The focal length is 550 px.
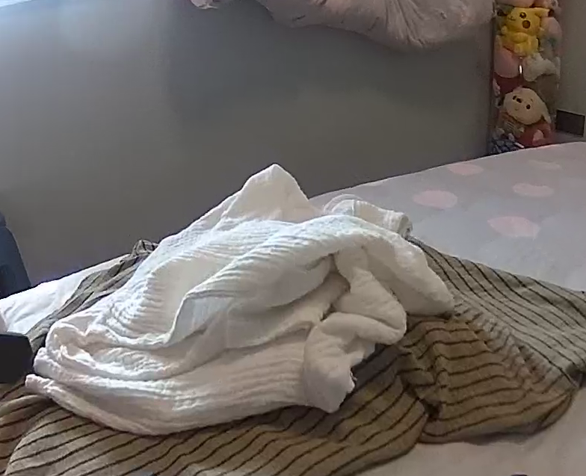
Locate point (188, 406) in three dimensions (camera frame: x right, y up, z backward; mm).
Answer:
(-68, -106, -342)

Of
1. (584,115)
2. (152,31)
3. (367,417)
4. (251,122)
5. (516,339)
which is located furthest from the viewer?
(584,115)

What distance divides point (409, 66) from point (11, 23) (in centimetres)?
118.8

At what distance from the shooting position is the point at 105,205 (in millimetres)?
1367

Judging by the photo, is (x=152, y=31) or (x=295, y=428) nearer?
(x=295, y=428)

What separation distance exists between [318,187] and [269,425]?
138.2 cm

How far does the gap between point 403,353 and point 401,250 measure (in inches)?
2.73

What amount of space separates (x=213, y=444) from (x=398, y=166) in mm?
1605

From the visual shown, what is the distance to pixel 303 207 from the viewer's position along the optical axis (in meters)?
0.550

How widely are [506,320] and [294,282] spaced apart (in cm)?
18.8

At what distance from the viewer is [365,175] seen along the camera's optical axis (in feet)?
5.830

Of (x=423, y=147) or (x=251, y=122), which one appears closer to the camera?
(x=251, y=122)

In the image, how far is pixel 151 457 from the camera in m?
0.331

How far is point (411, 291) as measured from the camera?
0.371m

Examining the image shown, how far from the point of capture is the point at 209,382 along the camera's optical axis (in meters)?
0.354

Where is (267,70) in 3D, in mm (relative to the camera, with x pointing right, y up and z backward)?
(-73, 463, -1488)

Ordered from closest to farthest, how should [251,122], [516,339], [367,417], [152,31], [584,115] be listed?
1. [367,417]
2. [516,339]
3. [152,31]
4. [251,122]
5. [584,115]

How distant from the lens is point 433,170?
2.981ft

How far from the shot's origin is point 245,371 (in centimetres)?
35.0

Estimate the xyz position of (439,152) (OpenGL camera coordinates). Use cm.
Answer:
(50.8, 31.6, -191.9)

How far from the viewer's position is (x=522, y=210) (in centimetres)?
70.5

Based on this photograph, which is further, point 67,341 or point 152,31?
point 152,31

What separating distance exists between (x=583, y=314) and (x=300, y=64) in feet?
4.133
